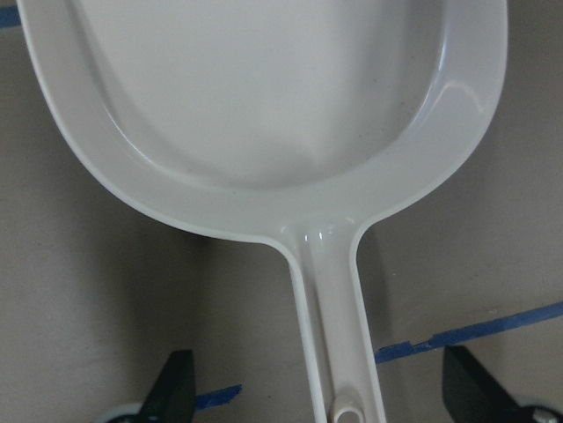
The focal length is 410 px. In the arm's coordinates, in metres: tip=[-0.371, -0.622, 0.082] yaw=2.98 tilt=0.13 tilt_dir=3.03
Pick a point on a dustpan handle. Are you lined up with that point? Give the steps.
Dustpan handle: pixel (339, 352)
Where the gripper would land: (307, 340)
Offset right in the picture: about 0.014 m
Offset up in the picture: about -0.007 m
Picture right, in the arm's axes = (cos(yaw), sin(yaw)) = (cos(2.98), sin(2.98)) = (-0.987, 0.161)
Picture up, in the arm's axes = (-sin(yaw), cos(yaw)) = (-0.161, -0.987)
Move = offset right * picture right + offset up * picture up = 0.014 * (-0.987, 0.161) + (-0.007) * (-0.161, -0.987) = (-0.013, 0.009) m
Goal = tip + move = (-0.371, -0.622) + (-0.013, 0.009) = (-0.384, -0.613) m
Distance to move = sqrt((-0.013)^2 + 0.009^2) = 0.016 m
Lined up (within 0.02 m)? 0.016 < 0.02, so yes
